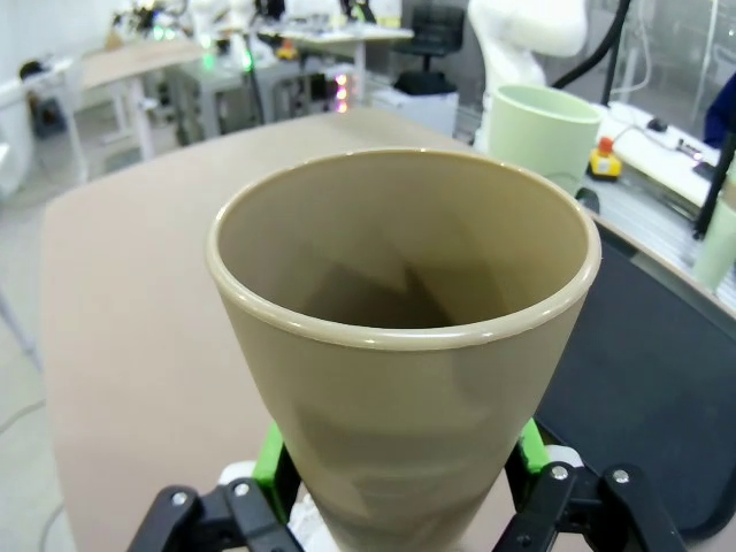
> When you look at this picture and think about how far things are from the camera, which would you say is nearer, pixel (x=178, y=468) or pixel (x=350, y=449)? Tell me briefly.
Pixel (x=350, y=449) is nearer the lens.
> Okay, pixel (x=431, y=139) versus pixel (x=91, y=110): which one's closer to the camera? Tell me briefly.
I'd say pixel (x=431, y=139).
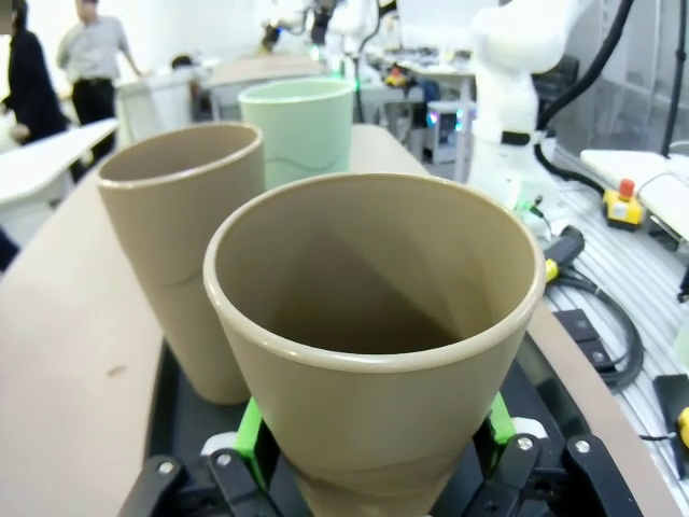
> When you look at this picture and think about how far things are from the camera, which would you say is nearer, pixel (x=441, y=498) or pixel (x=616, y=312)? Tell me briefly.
Pixel (x=441, y=498) is nearer the lens.
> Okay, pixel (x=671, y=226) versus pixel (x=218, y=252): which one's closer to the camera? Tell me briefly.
I'd say pixel (x=218, y=252).
